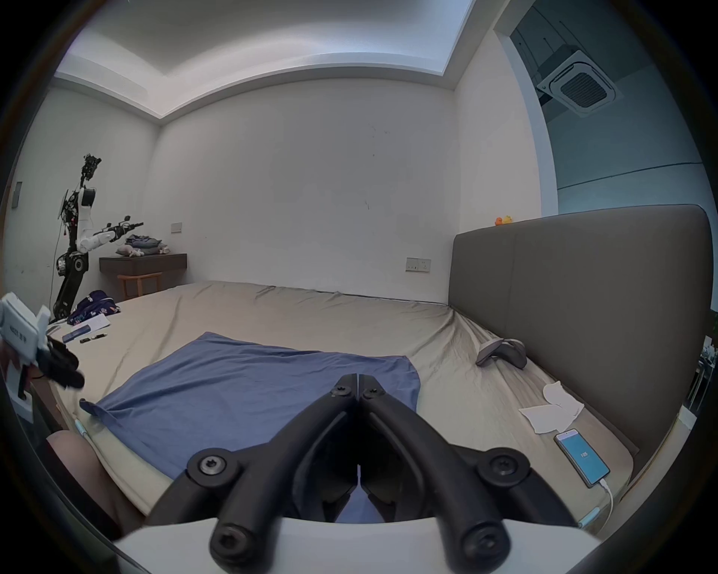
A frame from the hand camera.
Relative to the camera, the point at 352,151 sits at a depth of 133.5cm.
For the point at 209,332 versus the point at 410,269, closer to the camera is the point at 209,332.
Measured from the camera, the point at 270,344 is 62.7cm away.
Comparing the point at 276,250 and the point at 466,413, the more distant object is the point at 276,250.
The distance of the point at 276,250 from the point at 209,332 is about 95.4cm.
The real-world distance between the point at 466,413 and the point at 410,269 is approximately 117.2cm.
